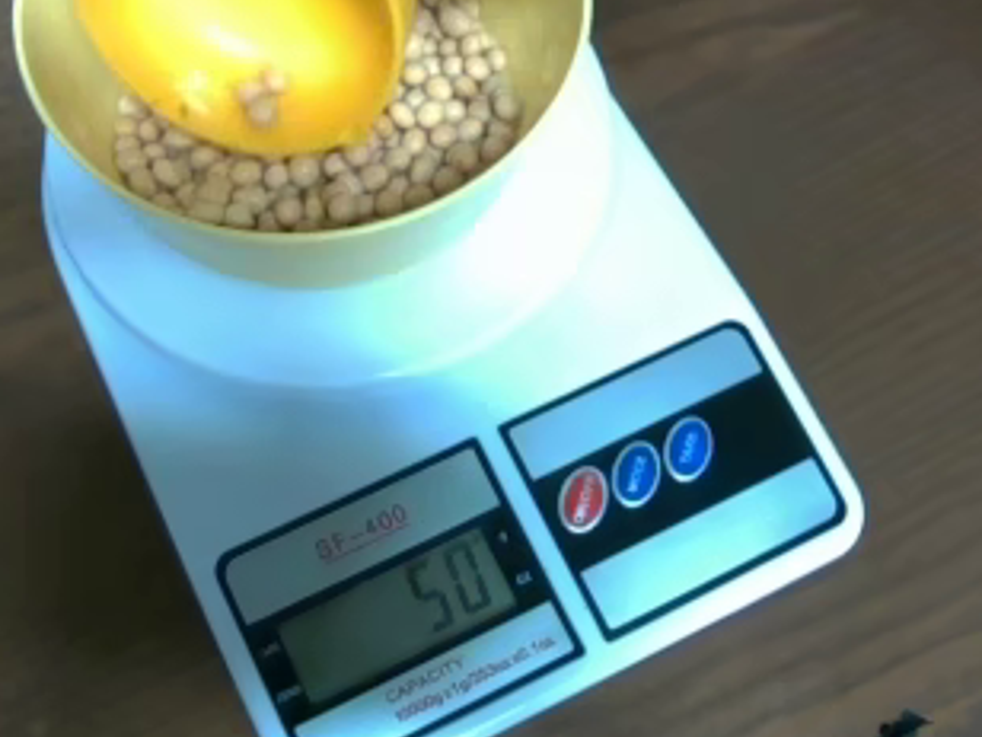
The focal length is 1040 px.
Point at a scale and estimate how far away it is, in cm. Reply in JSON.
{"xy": [489, 457], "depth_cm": 24.3}
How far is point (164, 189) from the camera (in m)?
0.232
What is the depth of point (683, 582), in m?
0.239
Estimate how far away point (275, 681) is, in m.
0.228
